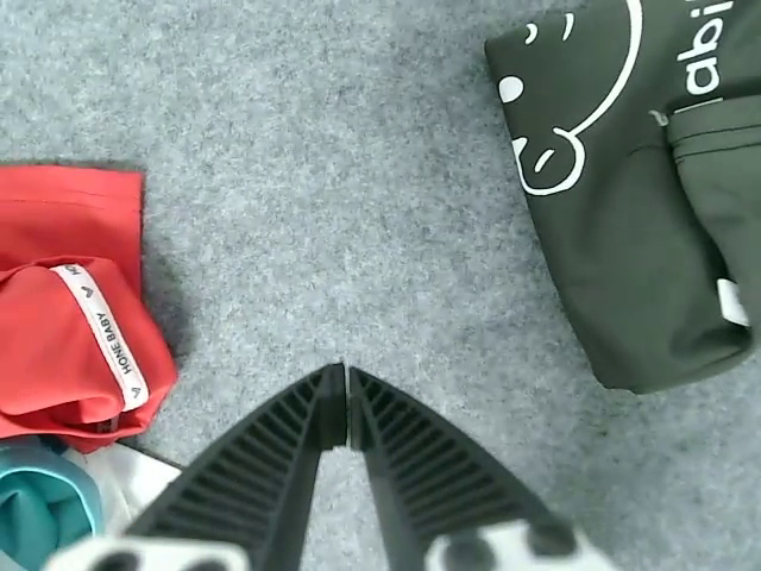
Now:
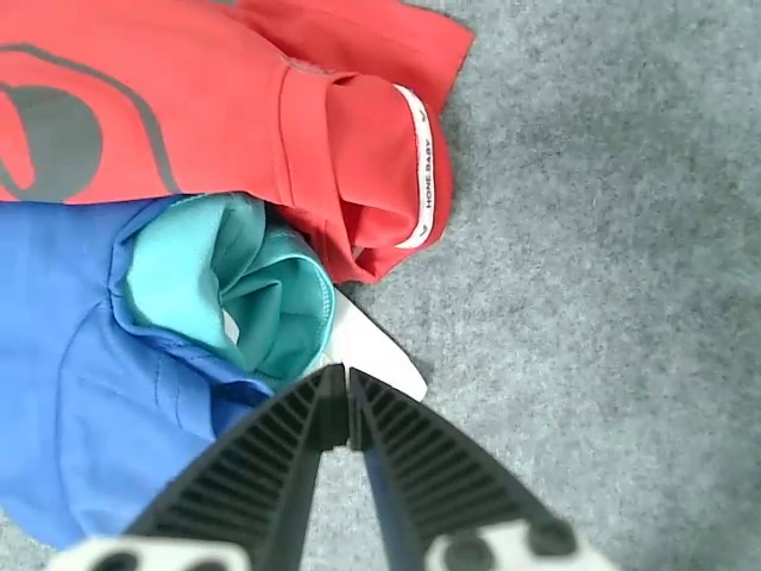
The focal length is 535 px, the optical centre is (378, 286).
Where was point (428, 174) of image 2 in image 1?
[114, 342]
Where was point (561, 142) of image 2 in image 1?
[264, 240]
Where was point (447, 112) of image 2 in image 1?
[149, 250]
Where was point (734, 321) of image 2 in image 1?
[476, 349]
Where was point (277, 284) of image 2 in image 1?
[18, 493]
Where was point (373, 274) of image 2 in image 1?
[139, 425]
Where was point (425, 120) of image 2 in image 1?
[92, 294]
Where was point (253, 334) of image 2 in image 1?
[25, 538]
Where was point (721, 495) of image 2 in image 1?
hidden
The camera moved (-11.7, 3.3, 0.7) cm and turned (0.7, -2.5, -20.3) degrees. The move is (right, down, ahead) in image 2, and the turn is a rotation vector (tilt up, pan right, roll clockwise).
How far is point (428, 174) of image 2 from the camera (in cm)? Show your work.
In image 1: (114, 342)
Lens distortion: small
Corrected for the turn = (114, 342) rotated by (-0.7, 2.5, 20.3) degrees = (138, 258)
Disparity in x = 138 - 428 = -290 px
Pixels from centre = 138 - 378 = -240 px
Depth = (focal length * move right - pixels from centre * move ahead) / disparity = (535 * (-11.7) - (-240) * 0.7) / (-290) = (-6259.5 - (-168)) / (-290) = -6091.5 / (-290) = 21.0 cm
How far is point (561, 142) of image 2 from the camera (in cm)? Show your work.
In image 1: (264, 240)
Lens distortion: small
Corrected for the turn = (264, 240) rotated by (-0.7, 2.5, 20.3) degrees = (309, 214)
Disparity in x = 309 - 561 = -252 px
Pixels from centre = 309 - 378 = -69 px
Depth = (focal length * move right - pixels from centre * move ahead) / disparity = (535 * (-11.7) - (-69) * 0.7) / (-252) = (-6259.5 - (-48.3)) / (-252) = -6211.2 / (-252) = 24.6 cm
